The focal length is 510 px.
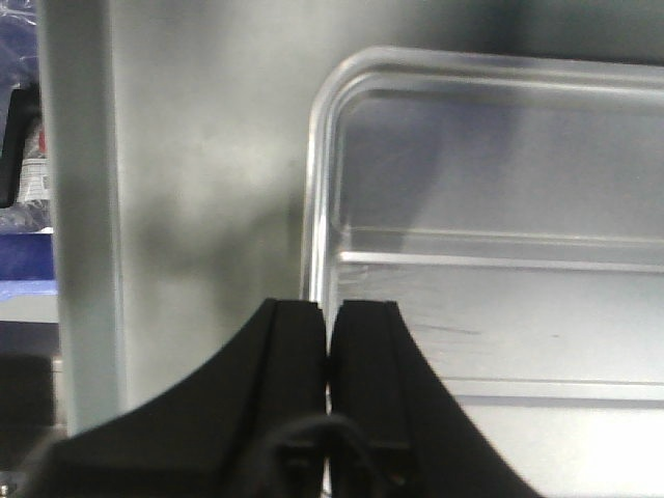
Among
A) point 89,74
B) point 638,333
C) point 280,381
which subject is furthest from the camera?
point 638,333

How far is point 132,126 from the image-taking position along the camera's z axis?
0.481ft

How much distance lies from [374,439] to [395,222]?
89 mm

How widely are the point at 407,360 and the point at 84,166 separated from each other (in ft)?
0.340

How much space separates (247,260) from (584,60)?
0.369 ft

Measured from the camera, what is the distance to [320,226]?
0.497 ft

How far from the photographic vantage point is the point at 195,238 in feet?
0.511

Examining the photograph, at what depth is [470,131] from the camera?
146 mm

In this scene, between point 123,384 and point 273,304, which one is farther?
point 123,384

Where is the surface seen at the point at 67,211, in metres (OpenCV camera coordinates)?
(-0.069, -0.004, 0.141)

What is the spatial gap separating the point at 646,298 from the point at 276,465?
145 mm

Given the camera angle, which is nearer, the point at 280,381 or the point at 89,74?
the point at 280,381

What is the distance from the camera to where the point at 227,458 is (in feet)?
0.199

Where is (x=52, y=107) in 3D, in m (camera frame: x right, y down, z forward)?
(-0.069, -0.031, 0.132)

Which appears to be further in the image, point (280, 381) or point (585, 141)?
point (585, 141)

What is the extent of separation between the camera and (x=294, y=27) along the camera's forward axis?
141mm

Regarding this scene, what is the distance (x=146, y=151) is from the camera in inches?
5.85

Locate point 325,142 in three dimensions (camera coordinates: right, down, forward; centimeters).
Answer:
(0.1, -2.4, 14.5)

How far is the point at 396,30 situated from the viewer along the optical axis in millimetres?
141

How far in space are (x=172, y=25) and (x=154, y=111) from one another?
0.94 inches

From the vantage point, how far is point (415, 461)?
0.214 ft

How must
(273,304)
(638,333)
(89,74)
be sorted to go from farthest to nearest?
1. (638,333)
2. (89,74)
3. (273,304)

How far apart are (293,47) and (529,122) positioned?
7.0cm
